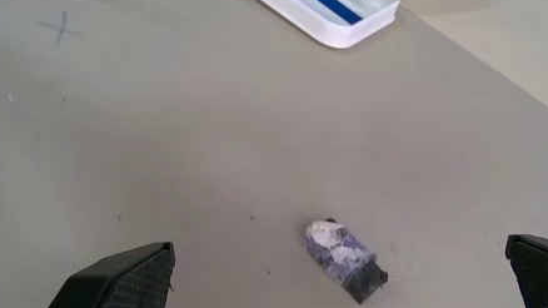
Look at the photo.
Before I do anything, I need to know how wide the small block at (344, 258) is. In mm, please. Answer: 21 mm
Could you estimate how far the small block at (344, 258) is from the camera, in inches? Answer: 8.8 in
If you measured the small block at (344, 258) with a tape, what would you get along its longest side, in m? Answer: 0.042 m
